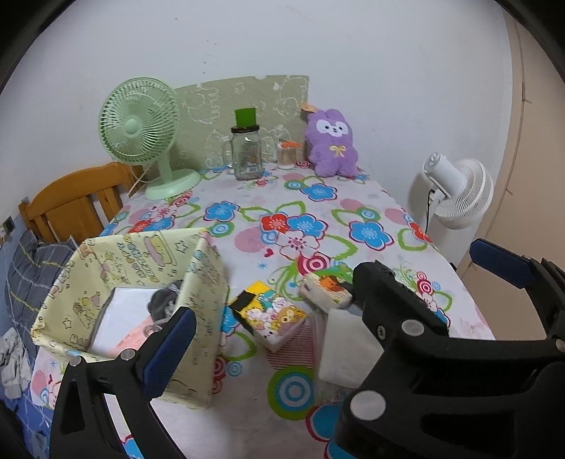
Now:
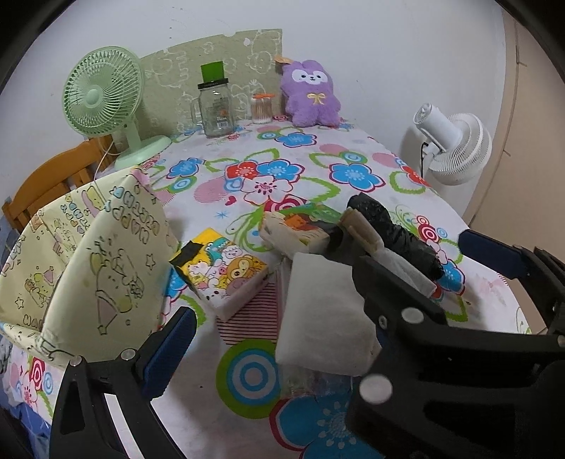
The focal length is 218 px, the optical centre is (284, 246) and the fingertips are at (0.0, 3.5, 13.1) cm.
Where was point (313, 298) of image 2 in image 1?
[343, 339]
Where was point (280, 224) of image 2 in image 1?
[318, 286]
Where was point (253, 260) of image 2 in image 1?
[296, 309]
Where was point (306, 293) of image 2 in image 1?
[338, 335]
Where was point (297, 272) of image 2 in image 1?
[331, 321]
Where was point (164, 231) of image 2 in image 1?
[222, 281]
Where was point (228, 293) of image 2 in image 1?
[280, 334]
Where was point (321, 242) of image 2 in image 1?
[346, 300]
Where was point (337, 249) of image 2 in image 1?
[354, 302]
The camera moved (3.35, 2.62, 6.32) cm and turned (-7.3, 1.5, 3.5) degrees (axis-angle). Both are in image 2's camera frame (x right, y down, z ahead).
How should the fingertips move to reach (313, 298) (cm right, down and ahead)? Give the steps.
Same point in image 1: (343, 339)
Lens distortion: too large to triangulate
Estimated depth ≈ 11.9 cm
Right of the camera = (x − centre x) × depth / focal length = (313 − 284) × 11.9 / 218 = 1.6 cm
Down from the camera = (y − centre y) × depth / focal length = (298 − 246) × 11.9 / 218 = 2.8 cm
From the fingertips = (right, down, depth) − fingertips = (1.6, 2.8, 11.9) − (0.0, 3.5, 13.1) = (1.6, -0.7, -1.2) cm
Between the fingers? yes
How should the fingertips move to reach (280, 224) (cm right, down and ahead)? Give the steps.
Same point in image 1: (318, 286)
Lens distortion: small
Without the rotation = (318, 286) rotated by (7.3, -1.5, -3.5) degrees = (313, 256)
Shift in x = 313 − 280 = 33 px
Pixels from centre = 313 − 284 = 29 px
Depth = (focal length × move right − pixels from centre × move ahead) / shift = (218 × 3.35 − 29 × 6.32) / 33 = (730.3 − 183.28) / 33 = 547.02 / 33 = 16.6 cm
Right of the camera = (x − centre x) × depth / focal length = (280 − 284) × 16.6 / 218 = -0.3 cm
Down from the camera = (y − centre y) × depth / focal length = (224 − 246) × 16.6 / 218 = -1.7 cm
From the fingertips = (right, down, depth) − fingertips = (-0.3, -1.7, 16.6) − (0.0, 3.5, 13.1) = (-0.3, -5.2, 3.5) cm
Between the fingers? no
